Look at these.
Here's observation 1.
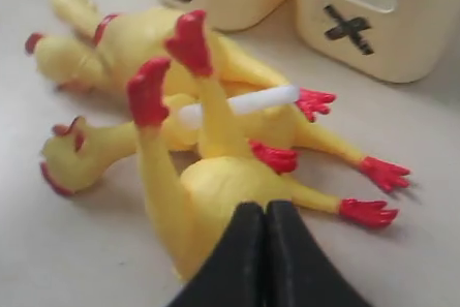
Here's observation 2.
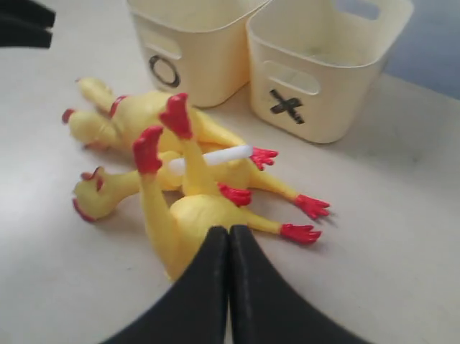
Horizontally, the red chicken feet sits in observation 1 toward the right.
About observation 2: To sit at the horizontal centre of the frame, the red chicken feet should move left.
